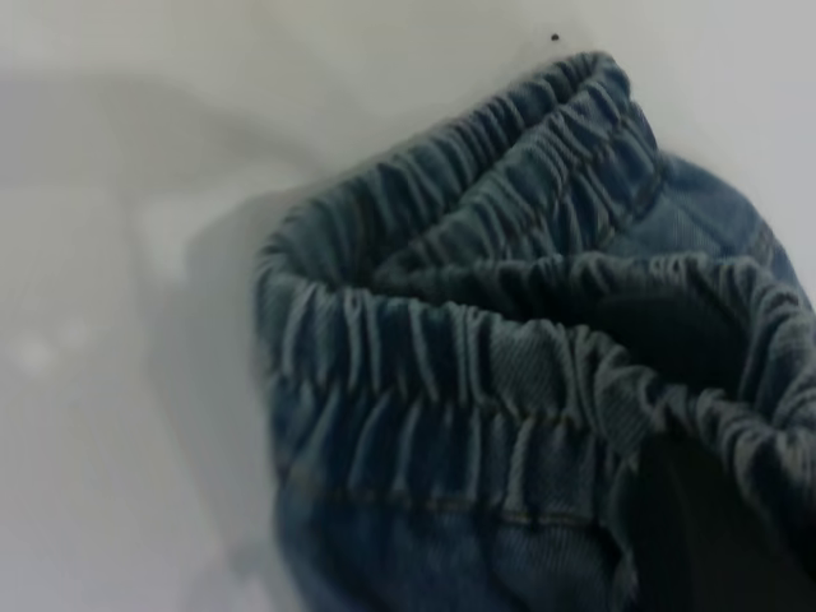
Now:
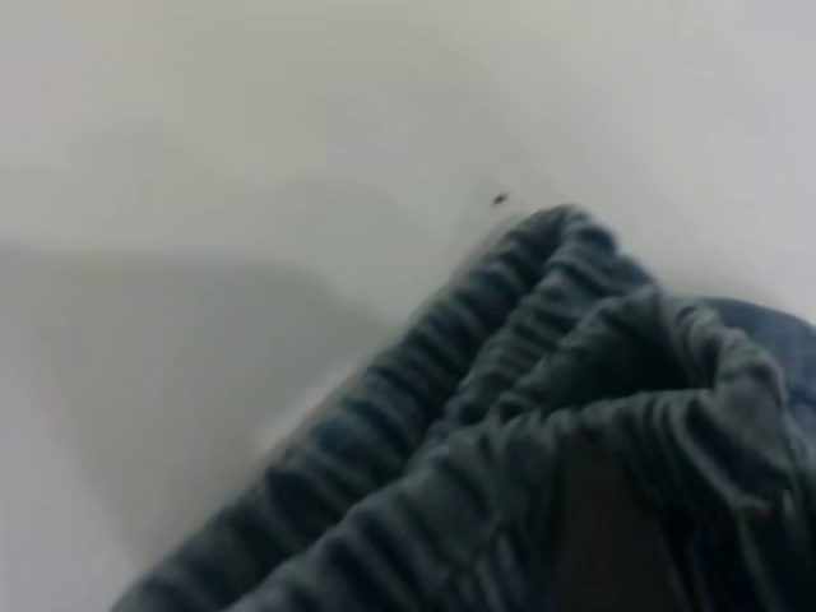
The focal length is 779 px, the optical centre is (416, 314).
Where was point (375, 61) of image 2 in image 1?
out of view
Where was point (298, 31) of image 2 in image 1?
out of view
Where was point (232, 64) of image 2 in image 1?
out of view
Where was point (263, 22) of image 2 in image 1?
out of view
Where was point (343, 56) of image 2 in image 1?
out of view
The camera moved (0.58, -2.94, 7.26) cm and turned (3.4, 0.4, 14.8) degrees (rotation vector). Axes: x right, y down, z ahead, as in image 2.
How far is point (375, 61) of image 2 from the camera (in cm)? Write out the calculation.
In image 1: out of view, so can't triangulate
Depth by eye ≈ 30.3 cm
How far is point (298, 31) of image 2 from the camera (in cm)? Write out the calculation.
In image 1: out of view, so can't triangulate
Depth by eye ≈ 28.8 cm
